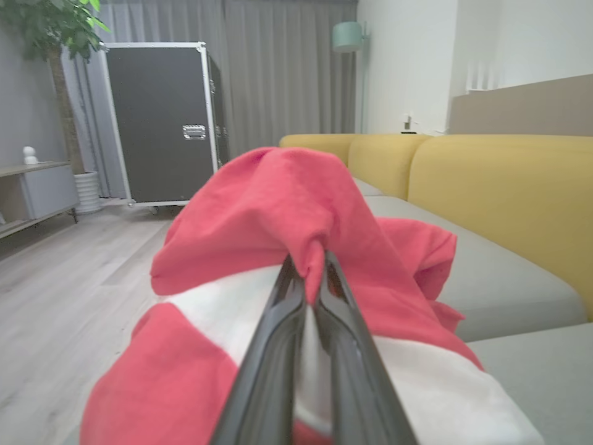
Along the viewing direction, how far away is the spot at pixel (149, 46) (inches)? 84.4 inches
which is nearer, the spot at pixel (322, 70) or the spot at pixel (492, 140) The spot at pixel (492, 140)
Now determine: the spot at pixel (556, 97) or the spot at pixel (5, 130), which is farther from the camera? The spot at pixel (5, 130)
